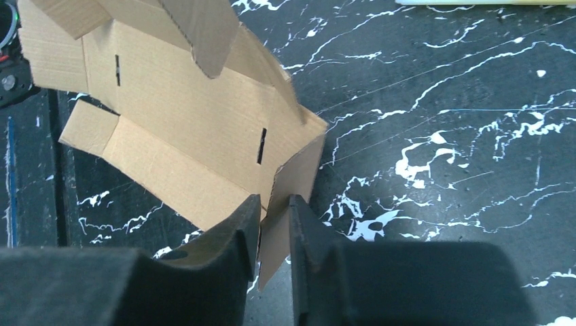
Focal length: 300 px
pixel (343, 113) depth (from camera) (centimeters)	22.7
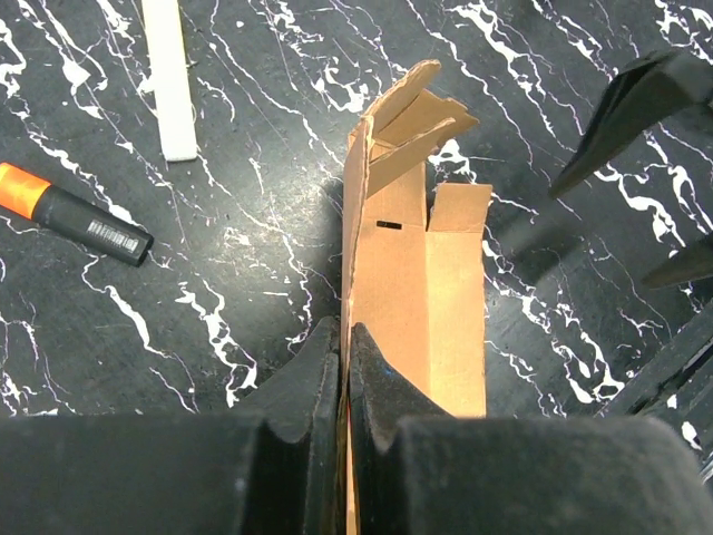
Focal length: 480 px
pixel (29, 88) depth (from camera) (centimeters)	32.9
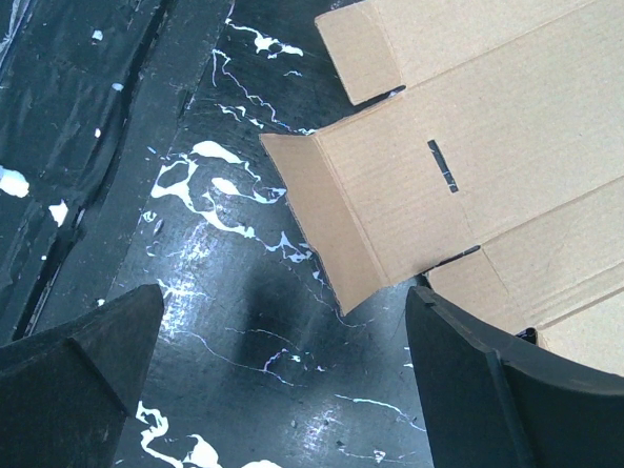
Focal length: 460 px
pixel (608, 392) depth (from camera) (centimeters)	5.4
